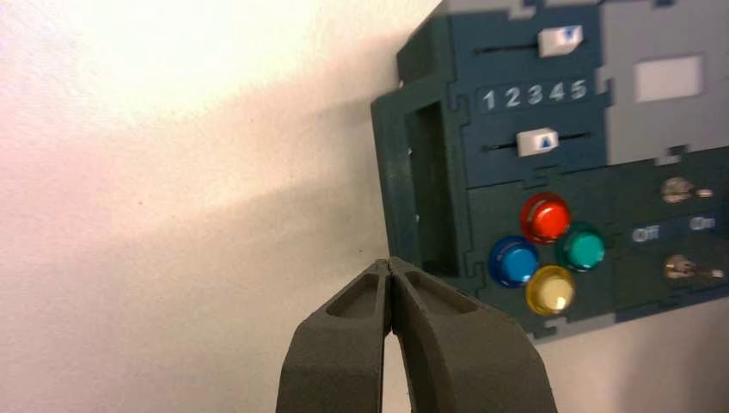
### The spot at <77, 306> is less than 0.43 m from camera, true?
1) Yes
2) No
1) Yes

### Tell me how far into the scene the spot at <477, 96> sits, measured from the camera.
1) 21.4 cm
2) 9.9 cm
1) 21.4 cm

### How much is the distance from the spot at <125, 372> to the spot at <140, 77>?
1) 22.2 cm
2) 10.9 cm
1) 22.2 cm

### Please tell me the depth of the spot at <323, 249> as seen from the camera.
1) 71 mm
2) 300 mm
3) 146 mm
2) 300 mm

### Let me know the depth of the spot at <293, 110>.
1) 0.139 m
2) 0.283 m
2) 0.283 m

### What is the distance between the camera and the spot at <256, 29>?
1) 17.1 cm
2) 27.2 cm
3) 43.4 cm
2) 27.2 cm

